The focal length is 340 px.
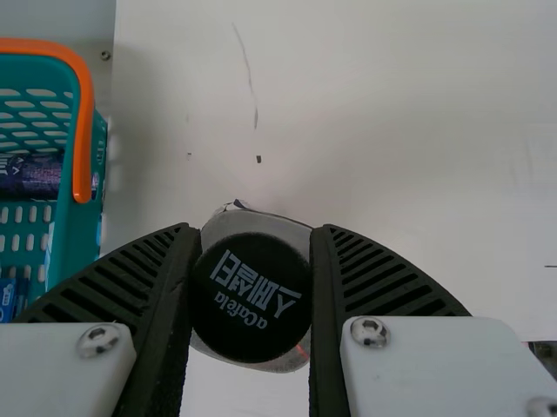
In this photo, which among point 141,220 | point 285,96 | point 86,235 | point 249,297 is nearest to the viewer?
point 249,297

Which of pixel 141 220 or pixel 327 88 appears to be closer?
pixel 141 220

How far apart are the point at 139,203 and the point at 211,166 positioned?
0.219 ft

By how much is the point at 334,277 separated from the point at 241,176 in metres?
0.20

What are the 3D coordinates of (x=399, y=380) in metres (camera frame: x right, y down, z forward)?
(0.021, 0.031, 0.058)

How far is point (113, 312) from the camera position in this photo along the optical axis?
8.0 cm

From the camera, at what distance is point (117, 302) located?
8.6cm

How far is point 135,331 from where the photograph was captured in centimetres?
7.7

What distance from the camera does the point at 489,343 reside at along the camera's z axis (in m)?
0.06

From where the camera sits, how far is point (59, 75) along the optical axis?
265 millimetres

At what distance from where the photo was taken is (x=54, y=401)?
0.06 metres

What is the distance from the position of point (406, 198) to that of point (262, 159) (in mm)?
124

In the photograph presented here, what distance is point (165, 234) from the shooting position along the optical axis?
117 millimetres

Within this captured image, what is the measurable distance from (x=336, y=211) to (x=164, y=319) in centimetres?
21.3

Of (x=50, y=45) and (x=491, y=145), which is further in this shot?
(x=491, y=145)

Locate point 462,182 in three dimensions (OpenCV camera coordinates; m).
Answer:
(0.155, -0.017, 0.285)

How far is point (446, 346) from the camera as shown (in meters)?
0.06

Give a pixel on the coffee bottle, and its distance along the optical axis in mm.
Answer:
(250,297), 102 mm
